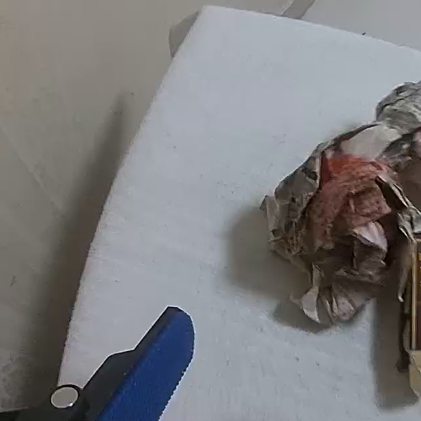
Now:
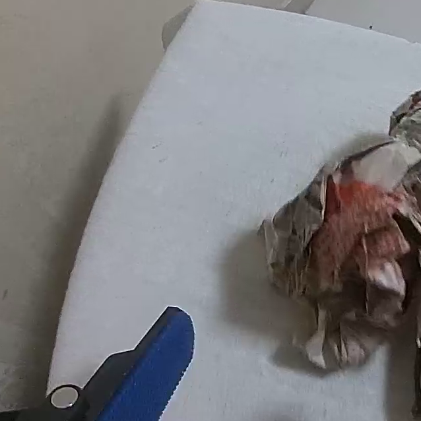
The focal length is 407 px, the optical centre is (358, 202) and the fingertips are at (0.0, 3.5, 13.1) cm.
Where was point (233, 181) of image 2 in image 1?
[238, 164]
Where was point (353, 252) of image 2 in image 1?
[342, 211]
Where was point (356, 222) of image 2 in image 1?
[345, 186]
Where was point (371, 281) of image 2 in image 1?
[357, 238]
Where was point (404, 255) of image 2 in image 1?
[385, 216]
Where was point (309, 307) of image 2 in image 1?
[305, 269]
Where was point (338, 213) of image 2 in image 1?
[330, 181]
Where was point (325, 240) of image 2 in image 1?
[319, 204]
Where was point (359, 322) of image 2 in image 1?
[348, 279]
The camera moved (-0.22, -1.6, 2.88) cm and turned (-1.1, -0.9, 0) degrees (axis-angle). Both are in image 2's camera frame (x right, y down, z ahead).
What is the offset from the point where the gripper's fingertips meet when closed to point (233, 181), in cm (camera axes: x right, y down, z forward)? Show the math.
Same point in image 1: (238, 164)
Lens distortion: small
Corrected for the turn = (238, 164) rotated by (1.1, 0.9, 0) degrees = (245, 156)
Shift in y = 156 - 181 = -25 px
Pixels from centre = 156 - 202 = -46 px
Depth = (focal length * move down - pixels from centre * move ahead) / shift = (407 * (-1.6) - (-46) * 2.88) / (-25) = (-651.2 - (-132.48)) / (-25) = -518.72 / (-25) = 20.7 cm
Right of the camera ~ -6.6 cm
Down from the camera ~ -1.1 cm
Offset = (right, down, depth) - fingertips = (-6.6, -1.1, 20.7) - (0.0, 3.5, 13.1) = (-6.6, -4.6, 7.6) cm
Between the fingers? no
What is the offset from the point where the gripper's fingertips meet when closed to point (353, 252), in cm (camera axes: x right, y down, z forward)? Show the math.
Same point in image 1: (342, 211)
Lens distortion: small
Corrected for the turn = (342, 211) rotated by (1.1, 0.9, 0) degrees = (348, 203)
Shift in y = 203 - 252 = -49 px
Pixels from centre = 203 - 202 = 1 px
Depth = (focal length * move down - pixels from centre * move ahead) / shift = (407 * (-1.6) - 1 * 2.88) / (-49) = (-651.2 - 2.88) / (-49) = -654.08 / (-49) = 13.3 cm
Right of the camera = (x - centre x) * depth / focal length = (353 - 358) * 13.3 / 407 = -0.2 cm
Down from the camera = (y - centre y) * depth / focal length = (252 - 202) * 13.3 / 407 = 1.6 cm
Offset = (right, down, depth) - fingertips = (-0.2, 1.6, 13.3) - (0.0, 3.5, 13.1) = (-0.2, -1.9, 0.2) cm
Between the fingers? maybe
